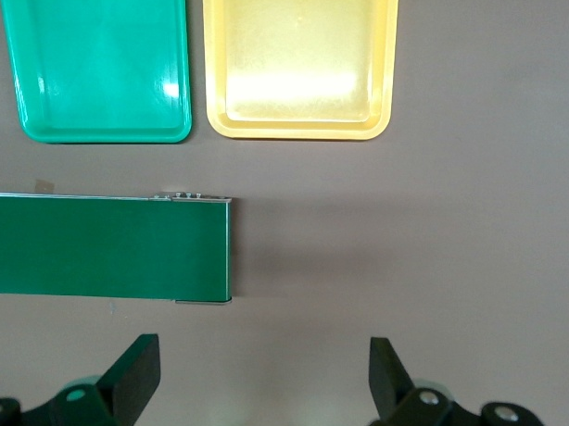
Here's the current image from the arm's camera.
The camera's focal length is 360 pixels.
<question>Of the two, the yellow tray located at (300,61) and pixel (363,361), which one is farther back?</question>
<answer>pixel (363,361)</answer>
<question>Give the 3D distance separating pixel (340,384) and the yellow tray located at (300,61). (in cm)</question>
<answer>54.5</answer>
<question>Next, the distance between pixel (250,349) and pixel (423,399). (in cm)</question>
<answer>56.2</answer>
